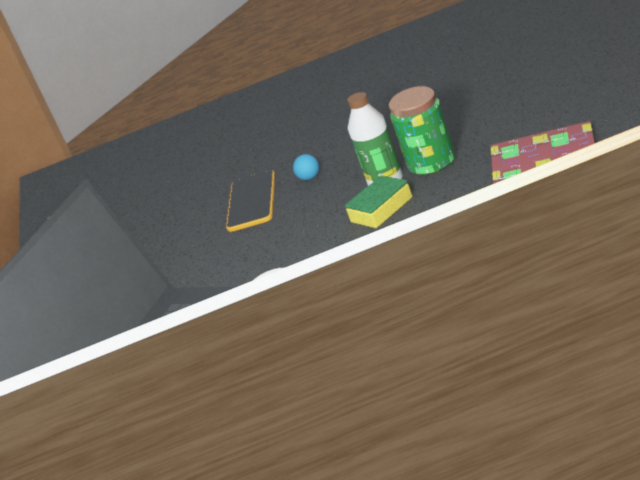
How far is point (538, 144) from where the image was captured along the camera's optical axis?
1.947 m

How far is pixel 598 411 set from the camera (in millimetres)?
1213

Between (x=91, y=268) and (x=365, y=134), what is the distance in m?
0.467

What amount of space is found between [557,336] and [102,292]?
85.5 cm

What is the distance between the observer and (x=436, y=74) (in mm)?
2291

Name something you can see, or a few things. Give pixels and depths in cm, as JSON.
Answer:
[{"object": "jar", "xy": [421, 130], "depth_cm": 195.1}, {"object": "phone", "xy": [251, 201], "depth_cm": 209.8}]

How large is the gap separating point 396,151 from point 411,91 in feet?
0.472

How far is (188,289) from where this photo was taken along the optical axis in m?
1.920

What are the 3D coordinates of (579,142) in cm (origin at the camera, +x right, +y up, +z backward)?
(39.1, 14.7, -191.2)

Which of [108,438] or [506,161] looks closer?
[108,438]

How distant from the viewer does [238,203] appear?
210.7cm

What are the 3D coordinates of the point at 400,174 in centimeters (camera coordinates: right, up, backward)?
(12.8, 10.4, -201.5)

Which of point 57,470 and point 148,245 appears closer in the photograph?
point 57,470

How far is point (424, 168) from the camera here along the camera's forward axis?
1988mm

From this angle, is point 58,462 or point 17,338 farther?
point 17,338

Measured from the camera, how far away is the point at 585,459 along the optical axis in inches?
48.74

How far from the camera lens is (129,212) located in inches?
87.75

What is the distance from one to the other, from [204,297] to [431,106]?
1.488 feet
